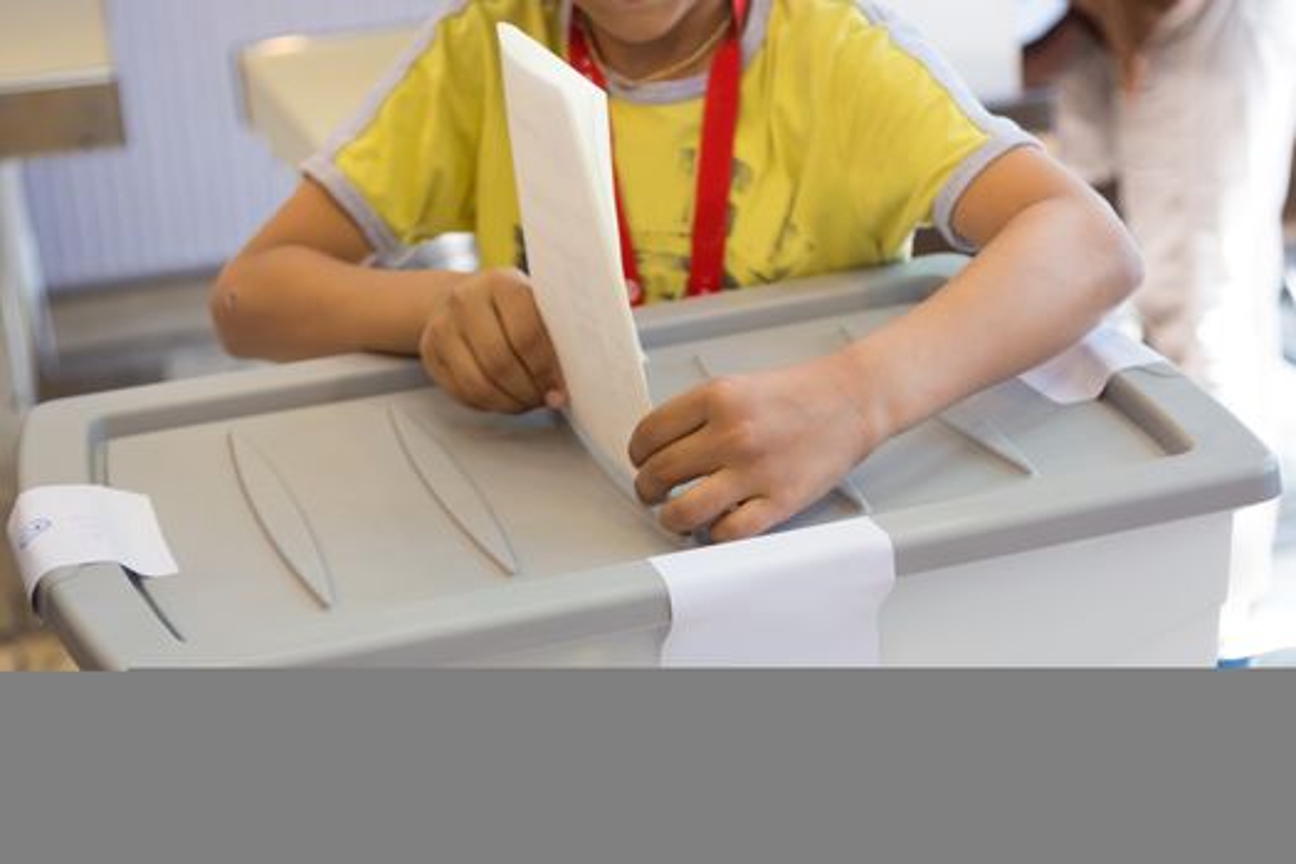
Roughly how long would you say the gray ballot box at x=573, y=554 is? No need to be exact. Don't use digits.
Fifty-seven centimetres

What is the real-world size of the white ballot paper at x=573, y=243 at its longest? No need to be exact. Don't use digits.
Twenty-one centimetres

The white tape on box at x=781, y=598 and the gray ballot box at x=573, y=554: distance? No need to be exact. Don't use digits.
Twelve centimetres

